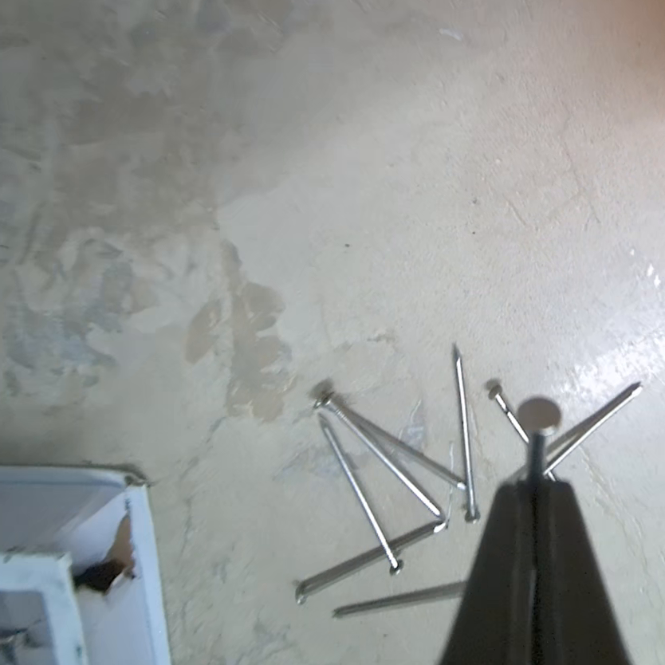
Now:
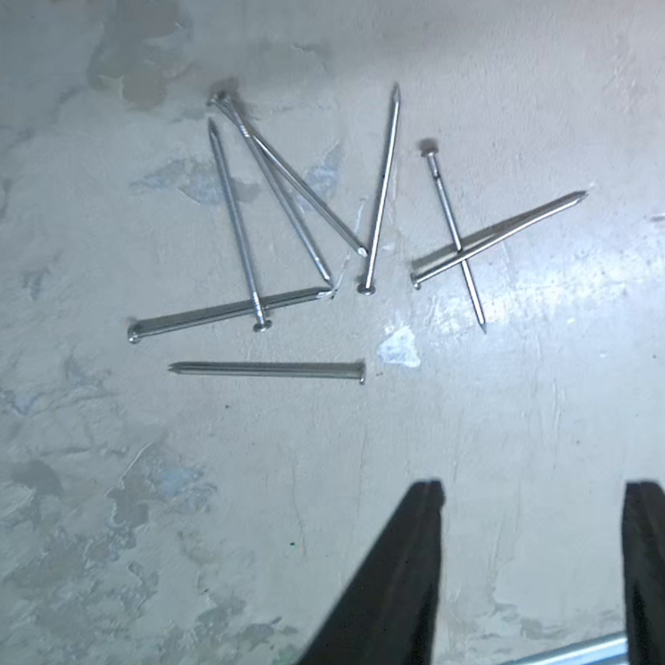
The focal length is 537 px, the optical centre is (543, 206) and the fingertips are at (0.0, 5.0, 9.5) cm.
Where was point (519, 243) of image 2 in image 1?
[594, 442]
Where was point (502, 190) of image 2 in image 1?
[566, 402]
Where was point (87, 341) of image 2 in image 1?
[267, 606]
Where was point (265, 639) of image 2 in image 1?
out of view
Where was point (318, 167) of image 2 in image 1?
[409, 426]
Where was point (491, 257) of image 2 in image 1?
[572, 460]
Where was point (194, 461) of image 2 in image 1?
out of view
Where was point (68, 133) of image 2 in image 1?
[221, 453]
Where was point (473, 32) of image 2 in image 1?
[505, 285]
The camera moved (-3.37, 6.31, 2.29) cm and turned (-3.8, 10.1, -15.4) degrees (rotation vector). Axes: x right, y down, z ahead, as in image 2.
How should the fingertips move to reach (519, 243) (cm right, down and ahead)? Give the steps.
In image 1: (594, 442)
Lens distortion: small, but non-square pixels can throw off triangulation
Depth ≈ 21.2 cm
Right of the camera = (x − centre x) × depth / focal length = (519 − 543) × 21.2 / 537 = -0.9 cm
Down from the camera = (y − centre y) × depth / focal length = (243 − 206) × 21.2 / 537 = 1.5 cm
Offset = (right, down, depth) − fingertips = (-0.9, 1.5, 21.2) − (0.0, 5.0, 9.5) = (-0.9, -3.5, 11.7) cm
Would closing now pinch that exact spot? no
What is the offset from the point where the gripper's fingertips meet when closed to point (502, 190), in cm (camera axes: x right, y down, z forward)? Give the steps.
In image 1: (566, 402)
Lens distortion: small, but non-square pixels can throw off triangulation
Depth ≈ 20.6 cm
Right of the camera = (x − centre x) × depth / focal length = (502 − 543) × 20.6 / 537 = -1.6 cm
Down from the camera = (y − centre y) × depth / focal length = (190 − 206) × 20.6 / 537 = -0.6 cm
Offset = (right, down, depth) − fingertips = (-1.6, -0.6, 20.6) − (0.0, 5.0, 9.5) = (-1.6, -5.6, 11.1) cm
Would closing now pinch that exact spot? no
